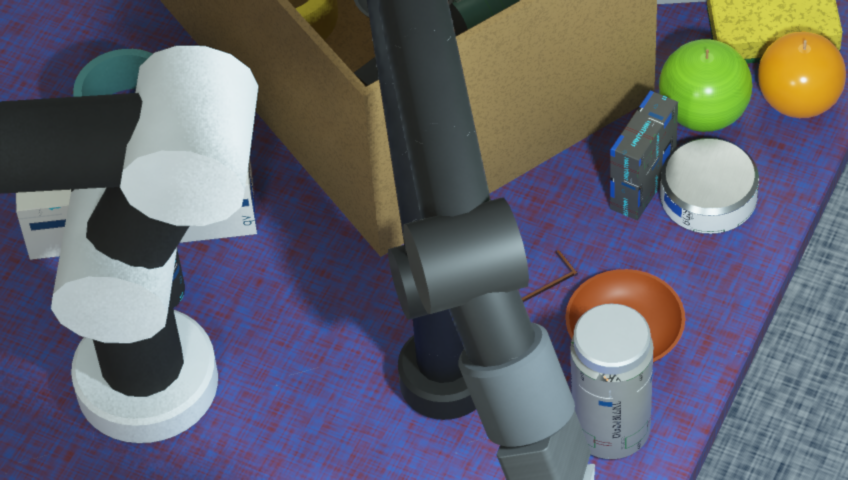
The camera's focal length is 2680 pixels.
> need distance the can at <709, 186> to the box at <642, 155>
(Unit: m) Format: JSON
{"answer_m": 0.08}
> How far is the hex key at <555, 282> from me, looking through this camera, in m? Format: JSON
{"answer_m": 2.31}
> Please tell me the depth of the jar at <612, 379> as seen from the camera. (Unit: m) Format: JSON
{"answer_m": 2.11}
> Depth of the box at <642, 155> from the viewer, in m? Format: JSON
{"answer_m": 2.29}
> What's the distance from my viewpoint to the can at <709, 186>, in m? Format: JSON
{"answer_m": 2.33}
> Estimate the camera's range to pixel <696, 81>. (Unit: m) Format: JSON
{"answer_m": 2.35}
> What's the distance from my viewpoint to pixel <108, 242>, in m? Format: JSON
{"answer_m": 2.07}
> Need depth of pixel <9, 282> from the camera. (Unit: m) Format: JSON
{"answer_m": 2.35}
